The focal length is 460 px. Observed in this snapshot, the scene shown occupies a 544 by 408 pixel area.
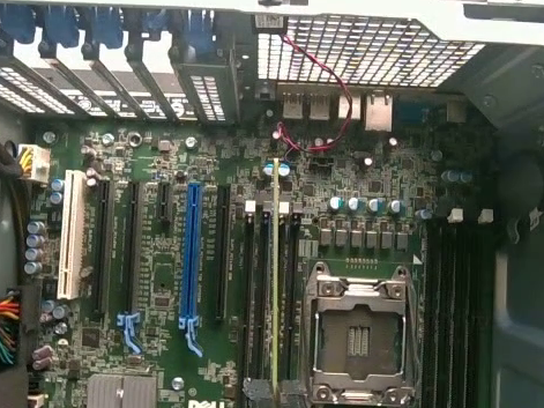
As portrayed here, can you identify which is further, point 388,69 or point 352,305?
point 352,305

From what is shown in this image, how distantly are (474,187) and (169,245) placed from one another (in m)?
0.213

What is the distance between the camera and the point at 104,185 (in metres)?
0.303

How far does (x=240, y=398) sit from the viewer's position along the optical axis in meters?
0.301

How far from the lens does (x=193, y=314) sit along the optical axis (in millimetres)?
298

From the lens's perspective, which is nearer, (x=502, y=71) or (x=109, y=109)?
(x=502, y=71)

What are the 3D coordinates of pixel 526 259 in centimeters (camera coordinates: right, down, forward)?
(15.7, 3.5, 28.5)

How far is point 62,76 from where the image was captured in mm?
235

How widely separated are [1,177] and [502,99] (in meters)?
0.283

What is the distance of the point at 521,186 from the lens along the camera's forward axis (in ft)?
0.945

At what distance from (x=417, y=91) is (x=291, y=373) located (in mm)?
200

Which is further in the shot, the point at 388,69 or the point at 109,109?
the point at 109,109

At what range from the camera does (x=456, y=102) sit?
0.299 metres

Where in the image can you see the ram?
[275,286]

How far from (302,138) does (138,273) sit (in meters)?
0.144

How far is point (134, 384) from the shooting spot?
294mm

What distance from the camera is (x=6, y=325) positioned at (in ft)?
0.896

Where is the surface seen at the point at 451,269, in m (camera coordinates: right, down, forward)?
(0.121, 0.045, 0.311)
